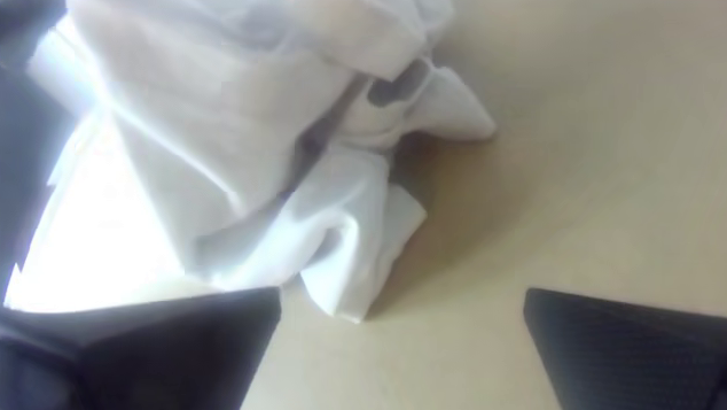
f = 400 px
1. From the viewpoint of this shot, is the point at (423,374) under 30 cm away? (yes/no)
Yes.
2. For this image, determine the depth of the point at (421,75).
18.0 cm.
3. Q: distance between the point at (345,309) and the point at (413,155)?
10.4 cm.
4. How far back from the lens is the point at (569,215)?
17.6 cm.
5. Give me the depth of the point at (345,309).
19.5 cm.
6. How far would I have to move to get from the point at (569,215) to the point at (75,172) in a straight line?
84.4 cm.
7. The point at (413,155) vs the point at (658,245), which is nearer the lens?
The point at (658,245).
8. Could you work out the distance between the point at (423,374) and the point at (658,245)?
12.9 cm.
